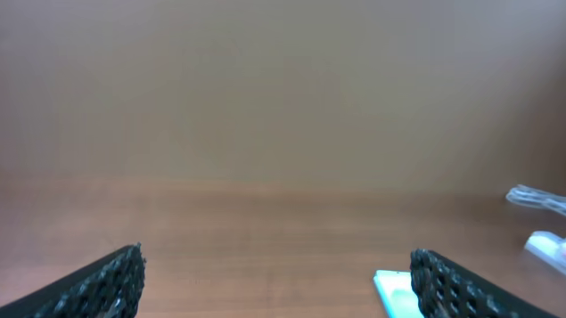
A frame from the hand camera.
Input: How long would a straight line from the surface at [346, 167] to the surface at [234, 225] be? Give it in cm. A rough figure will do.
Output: Around 31 cm.
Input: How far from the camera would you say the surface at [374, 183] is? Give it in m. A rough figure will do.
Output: Around 0.72 m.
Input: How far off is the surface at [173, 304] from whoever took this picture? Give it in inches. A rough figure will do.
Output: Around 13 in.
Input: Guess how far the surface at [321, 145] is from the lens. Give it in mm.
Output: Around 655 mm.
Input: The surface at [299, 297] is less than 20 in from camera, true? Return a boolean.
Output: True
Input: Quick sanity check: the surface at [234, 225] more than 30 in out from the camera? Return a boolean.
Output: False
